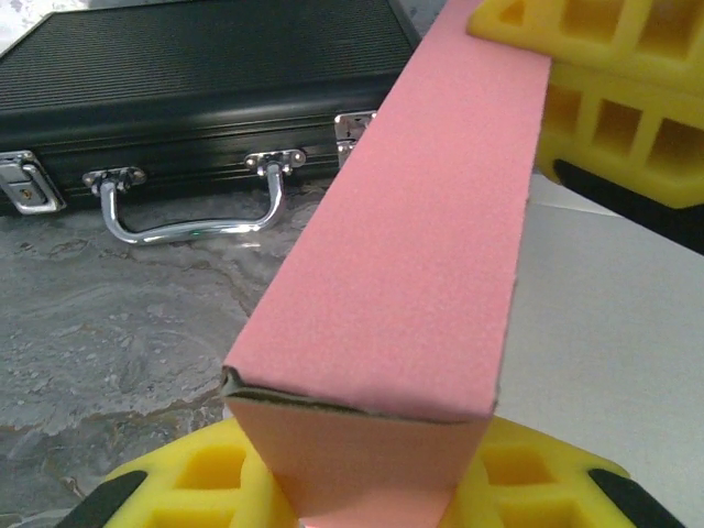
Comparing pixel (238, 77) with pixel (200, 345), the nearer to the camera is pixel (200, 345).
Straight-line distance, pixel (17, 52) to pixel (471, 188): 14.9 in.
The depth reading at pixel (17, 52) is 11.9 in.
